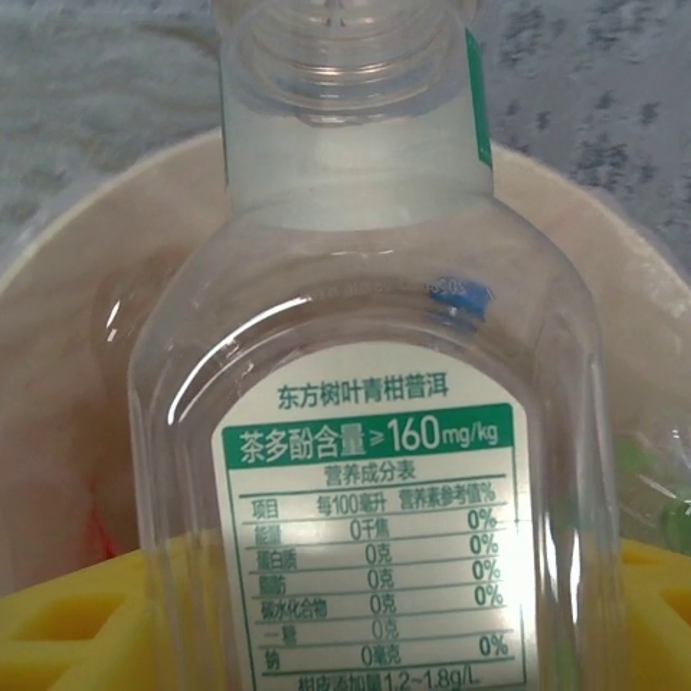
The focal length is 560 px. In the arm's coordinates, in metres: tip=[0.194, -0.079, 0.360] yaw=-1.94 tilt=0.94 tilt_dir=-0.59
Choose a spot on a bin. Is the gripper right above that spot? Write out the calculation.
Bin: pixel (15, 360)
Where the gripper would land: (252, 610)
Offset right in the image ≈ -0.088 m
Offset up in the image ≈ 0.055 m
Image right, in the arm's axes = (cos(yaw), sin(yaw)) = (cos(-1.94), sin(-1.94)) = (-0.361, -0.933)
Image up, in the arm's axes = (-sin(yaw), cos(yaw)) = (0.933, -0.361)
Move = offset right × image right + offset up × image up = -0.088 × (-0.361, -0.933) + 0.055 × (0.933, -0.361) = (0.083, 0.062) m
Goal = tip + move = (0.194, -0.079) + (0.083, 0.062) = (0.277, -0.017) m
Distance to move = √(0.083² + 0.062²) = 0.104 m
Lined up (within 0.02 m)? 0.104 ≥ 0.02, so no
